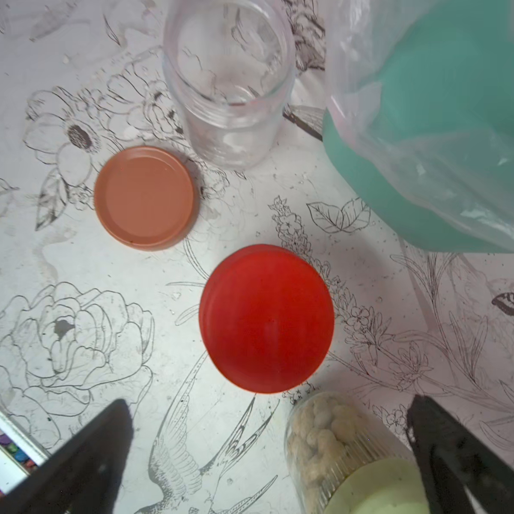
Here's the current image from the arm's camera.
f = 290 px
**Name the side of the red lid at x=265, y=313 where the brown lid at x=145, y=188 is, left or right. Format: JSON**
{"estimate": "left"}

**Seen from the camera, does reaching the jar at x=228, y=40 from its right put the hand between the brown lid at x=145, y=188 and the jar? Format: JSON**
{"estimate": "no"}

**If the brown lid at x=145, y=188 and the red lid at x=265, y=313 were slid sideways until both sat on one line of sight from the camera, which would block the view of the other, the red lid at x=265, y=313 or the brown lid at x=145, y=188? Format: JSON**
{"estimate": "the red lid"}

**If the robot must leave behind whichever item appears nearer the bottom of the photo, which of the jar or the brown lid at x=145, y=188 does it take? Format: JSON**
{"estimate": "the jar"}

